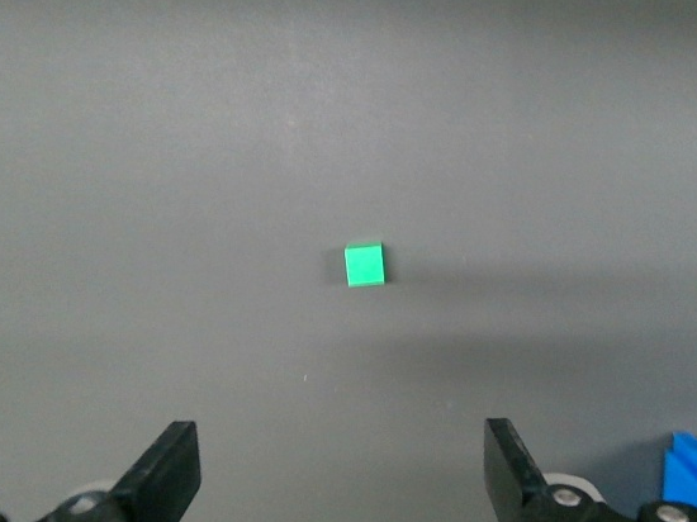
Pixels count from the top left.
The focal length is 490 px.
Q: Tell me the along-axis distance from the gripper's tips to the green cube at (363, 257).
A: 0.33 metres
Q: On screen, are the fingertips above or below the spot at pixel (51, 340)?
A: below
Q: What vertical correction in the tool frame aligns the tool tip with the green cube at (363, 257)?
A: 0.04 metres up
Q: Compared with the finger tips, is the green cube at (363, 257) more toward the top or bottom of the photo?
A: top
